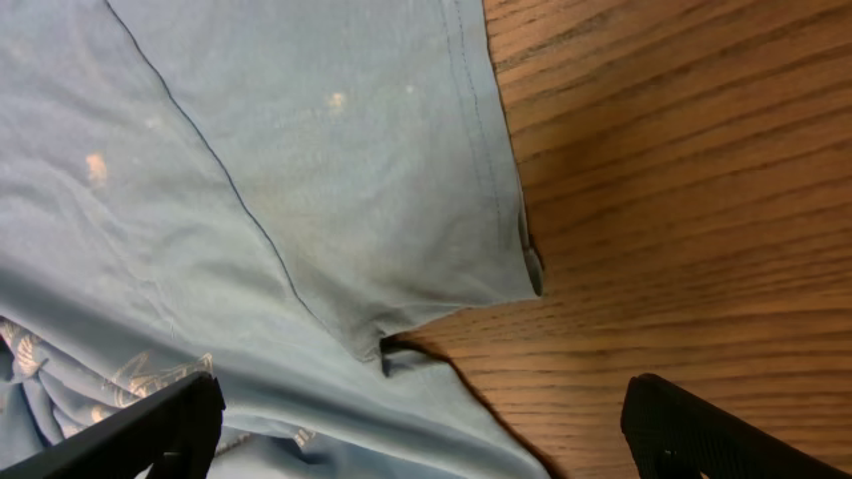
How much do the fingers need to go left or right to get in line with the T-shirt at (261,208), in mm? 78 millimeters left
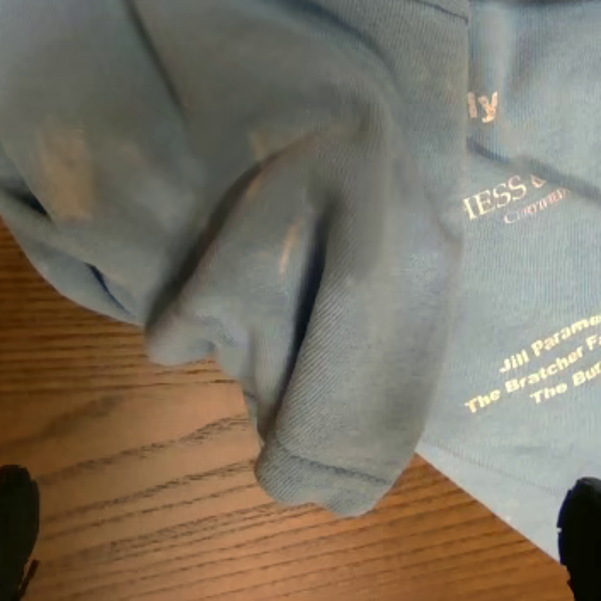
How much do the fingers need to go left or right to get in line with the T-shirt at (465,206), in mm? 45 millimeters right
